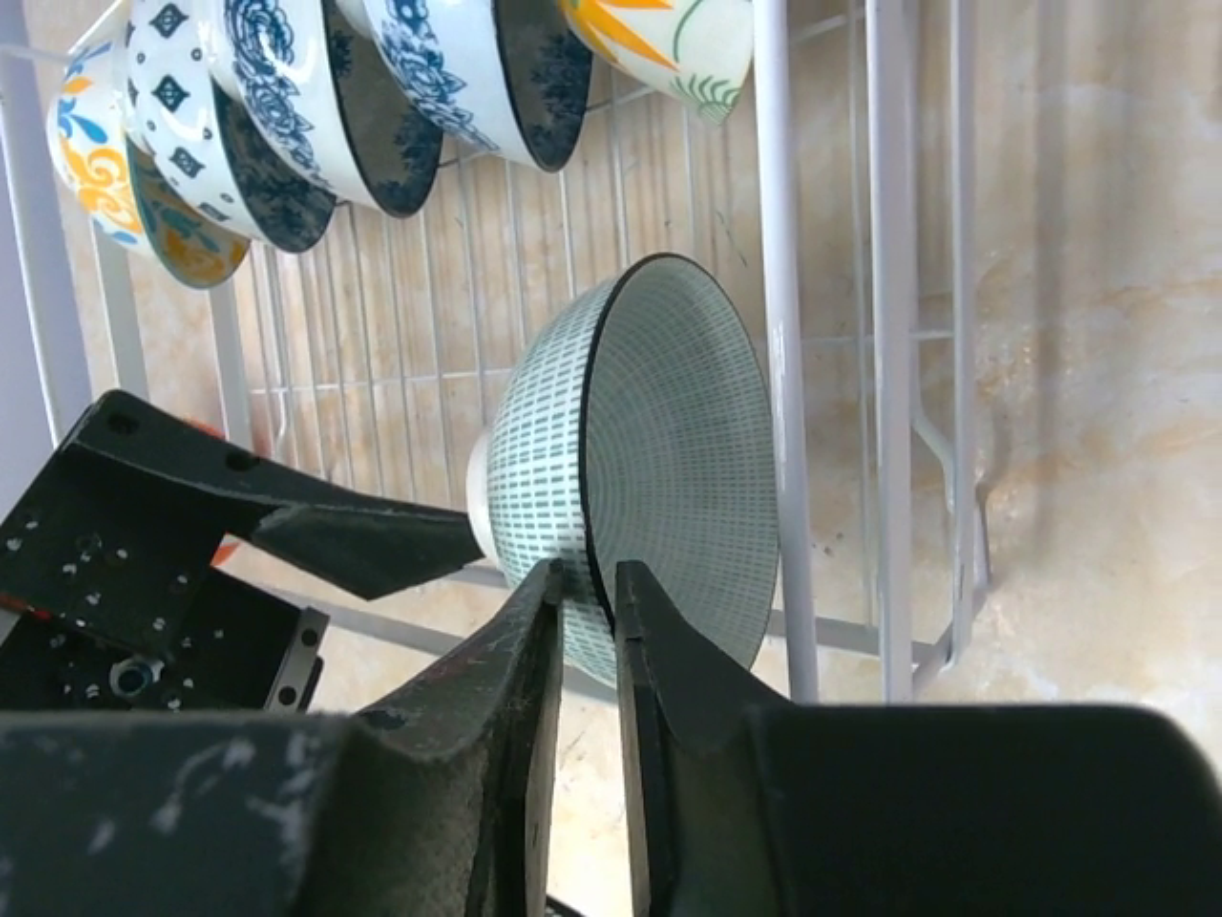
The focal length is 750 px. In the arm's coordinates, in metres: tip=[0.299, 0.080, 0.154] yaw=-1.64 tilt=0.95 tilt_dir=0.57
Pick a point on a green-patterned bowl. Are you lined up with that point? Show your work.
Green-patterned bowl: at (631, 453)
Where the gripper would land if it went straight down: (746, 512)
Error right in the image ≈ -0.027 m
Error up in the image ≈ 0.014 m
Image right, in the arm's axes = (cos(yaw), sin(yaw)) = (cos(-1.64), sin(-1.64)) = (-0.069, -0.998)
Image up, in the arm's axes = (-sin(yaw), cos(yaw)) = (0.998, -0.069)
Move = error right × image right + error up × image up = -0.027 × (-0.069, -0.998) + 0.014 × (0.998, -0.069) = (0.016, 0.026) m
Goal = tip + move = (0.299, 0.080) + (0.016, 0.026) = (0.315, 0.106) m
Distance to move = √(0.016² + 0.026²) = 0.031 m
Lined up (within 0.02 m)? 0.031 ≥ 0.02, so no
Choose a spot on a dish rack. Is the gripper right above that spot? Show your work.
Dish rack: at (634, 125)
Where the gripper would land if it went straight down: (746, 512)
Error right in the image ≈ -0.096 m
Error up in the image ≈ 0.128 m
Image right, in the arm's axes = (cos(yaw), sin(yaw)) = (cos(-1.64), sin(-1.64)) = (-0.069, -0.998)
Image up, in the arm's axes = (-sin(yaw), cos(yaw)) = (0.998, -0.069)
Move = error right × image right + error up × image up = -0.096 × (-0.069, -0.998) + 0.128 × (0.998, -0.069) = (0.134, 0.087) m
Goal = tip + move = (0.299, 0.080) + (0.134, 0.087) = (0.433, 0.167) m
Distance to move = √(0.134² + 0.087²) = 0.160 m
Lined up (within 0.02 m)? 0.160 ≥ 0.02, so no
